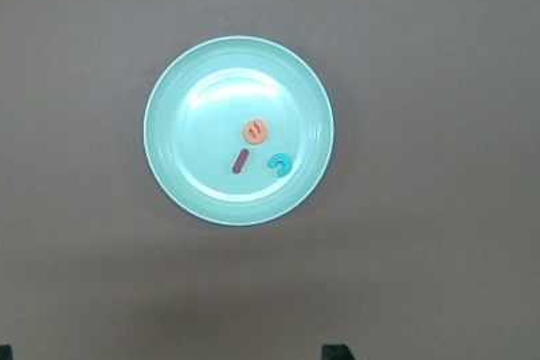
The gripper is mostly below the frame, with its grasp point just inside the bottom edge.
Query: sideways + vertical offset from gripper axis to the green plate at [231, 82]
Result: right 4.2 centimeters and up 10.9 centimeters
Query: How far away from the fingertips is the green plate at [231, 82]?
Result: 42.0 centimeters
